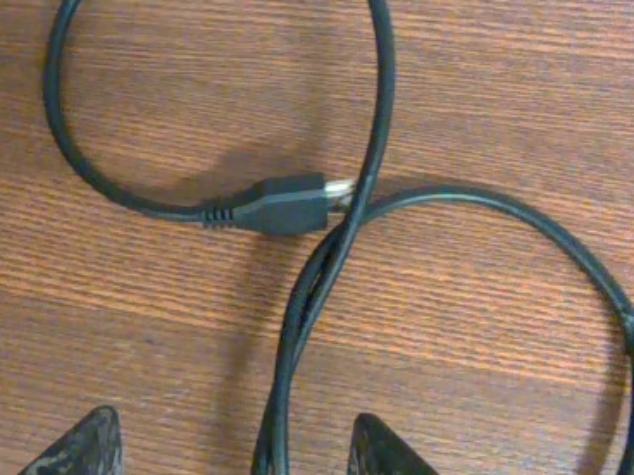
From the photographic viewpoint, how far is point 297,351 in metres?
0.190

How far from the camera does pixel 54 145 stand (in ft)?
0.668

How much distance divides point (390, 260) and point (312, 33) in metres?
0.093

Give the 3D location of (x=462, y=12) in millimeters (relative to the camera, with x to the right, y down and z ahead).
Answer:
(55, -87, 225)

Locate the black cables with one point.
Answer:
(386, 86)

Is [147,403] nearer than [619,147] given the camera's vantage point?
Yes

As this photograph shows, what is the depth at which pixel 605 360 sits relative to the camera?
0.688ft

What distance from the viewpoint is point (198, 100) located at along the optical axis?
0.211 metres

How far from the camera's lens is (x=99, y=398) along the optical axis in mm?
192

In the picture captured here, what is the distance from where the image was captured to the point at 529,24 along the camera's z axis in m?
0.226

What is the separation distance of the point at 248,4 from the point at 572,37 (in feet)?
0.410

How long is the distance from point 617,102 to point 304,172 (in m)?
0.120

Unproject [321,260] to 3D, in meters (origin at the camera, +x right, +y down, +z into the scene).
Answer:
(0.001, 0.008, 0.197)

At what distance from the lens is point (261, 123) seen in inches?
8.34

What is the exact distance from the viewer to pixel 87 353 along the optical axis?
194 millimetres

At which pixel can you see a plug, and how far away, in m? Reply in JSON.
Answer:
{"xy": [279, 205], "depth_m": 0.188}

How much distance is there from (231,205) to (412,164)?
70 millimetres

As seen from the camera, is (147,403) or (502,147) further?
(502,147)
